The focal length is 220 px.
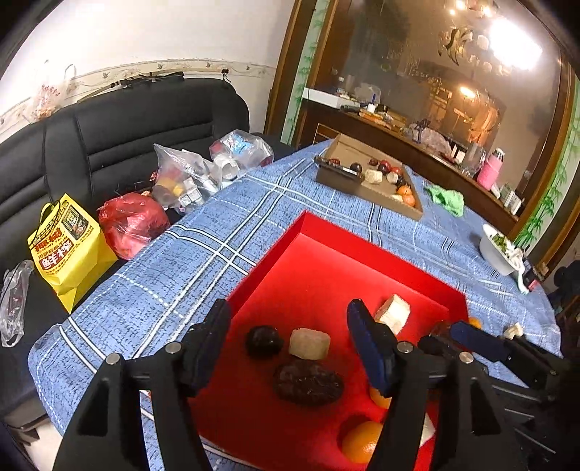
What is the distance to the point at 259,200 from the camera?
293 millimetres

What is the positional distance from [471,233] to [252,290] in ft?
1.875

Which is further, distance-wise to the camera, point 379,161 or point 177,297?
point 379,161

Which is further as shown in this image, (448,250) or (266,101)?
(266,101)

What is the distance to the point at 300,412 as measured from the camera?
125 millimetres

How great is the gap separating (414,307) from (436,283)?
42 mm

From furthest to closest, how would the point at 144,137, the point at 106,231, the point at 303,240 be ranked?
the point at 144,137 > the point at 106,231 > the point at 303,240

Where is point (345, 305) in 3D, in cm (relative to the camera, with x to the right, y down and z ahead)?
(5.5, 6.0, 20.7)

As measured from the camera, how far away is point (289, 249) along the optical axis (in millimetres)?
244

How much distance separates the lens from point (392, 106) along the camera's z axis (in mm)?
912

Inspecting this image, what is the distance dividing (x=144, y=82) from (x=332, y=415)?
122.2 cm

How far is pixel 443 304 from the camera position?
232mm

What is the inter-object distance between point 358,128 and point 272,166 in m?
0.738

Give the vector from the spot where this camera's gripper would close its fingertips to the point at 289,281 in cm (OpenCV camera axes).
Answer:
(0.0, 0.1, 8.2)

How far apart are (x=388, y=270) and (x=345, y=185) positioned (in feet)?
0.548

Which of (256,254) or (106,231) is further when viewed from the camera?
(106,231)

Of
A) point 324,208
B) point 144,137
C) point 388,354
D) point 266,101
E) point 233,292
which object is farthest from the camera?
point 266,101

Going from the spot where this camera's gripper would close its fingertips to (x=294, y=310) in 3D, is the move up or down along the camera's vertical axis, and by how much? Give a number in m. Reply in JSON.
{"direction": "down", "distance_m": 0.023}

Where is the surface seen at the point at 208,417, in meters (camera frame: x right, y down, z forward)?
(-0.054, 0.115, 0.108)

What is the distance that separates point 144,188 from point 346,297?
31.84 inches

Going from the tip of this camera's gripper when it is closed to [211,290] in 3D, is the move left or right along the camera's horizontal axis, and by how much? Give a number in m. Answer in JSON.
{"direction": "left", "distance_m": 0.066}

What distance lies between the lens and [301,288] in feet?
0.690

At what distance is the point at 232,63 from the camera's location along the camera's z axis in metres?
0.986

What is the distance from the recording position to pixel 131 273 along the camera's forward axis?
165 mm

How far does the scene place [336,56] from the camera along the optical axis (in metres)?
0.886

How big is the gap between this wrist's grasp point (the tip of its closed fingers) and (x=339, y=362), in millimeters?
80

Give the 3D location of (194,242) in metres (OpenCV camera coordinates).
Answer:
(-0.095, -0.002, 0.209)
